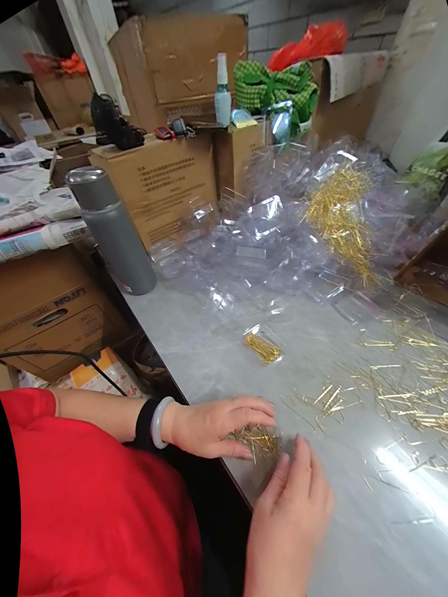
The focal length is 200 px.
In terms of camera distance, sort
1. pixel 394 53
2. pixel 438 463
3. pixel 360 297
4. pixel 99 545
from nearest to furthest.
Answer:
1. pixel 99 545
2. pixel 438 463
3. pixel 360 297
4. pixel 394 53

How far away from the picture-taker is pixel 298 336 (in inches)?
16.40

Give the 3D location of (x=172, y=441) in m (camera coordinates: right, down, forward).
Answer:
(-0.072, 0.201, 0.283)

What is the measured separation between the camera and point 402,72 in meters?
0.64

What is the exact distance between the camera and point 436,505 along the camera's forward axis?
251mm

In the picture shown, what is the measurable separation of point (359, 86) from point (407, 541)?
1009 millimetres

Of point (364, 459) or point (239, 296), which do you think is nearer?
point (364, 459)

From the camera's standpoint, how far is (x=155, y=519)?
0.23 m

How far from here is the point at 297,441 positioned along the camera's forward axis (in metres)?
0.27

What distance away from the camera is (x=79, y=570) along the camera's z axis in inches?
6.04

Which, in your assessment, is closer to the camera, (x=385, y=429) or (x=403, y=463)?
(x=403, y=463)

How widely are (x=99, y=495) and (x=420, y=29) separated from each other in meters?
1.24

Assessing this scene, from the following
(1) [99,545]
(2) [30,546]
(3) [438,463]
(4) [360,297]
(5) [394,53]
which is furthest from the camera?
(5) [394,53]

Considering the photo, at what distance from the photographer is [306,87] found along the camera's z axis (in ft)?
1.60

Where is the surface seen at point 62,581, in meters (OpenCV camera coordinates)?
(-0.117, 0.205, 0.145)

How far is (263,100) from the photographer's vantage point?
0.53m

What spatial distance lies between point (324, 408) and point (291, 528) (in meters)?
0.17

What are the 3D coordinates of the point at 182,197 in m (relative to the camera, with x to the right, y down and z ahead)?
(-0.117, -0.287, 0.567)

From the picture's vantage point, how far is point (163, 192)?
0.53 metres

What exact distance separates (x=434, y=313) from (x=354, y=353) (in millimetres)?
215

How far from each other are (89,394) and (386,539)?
17.33 inches

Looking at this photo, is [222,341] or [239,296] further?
[239,296]

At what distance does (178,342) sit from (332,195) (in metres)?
0.45
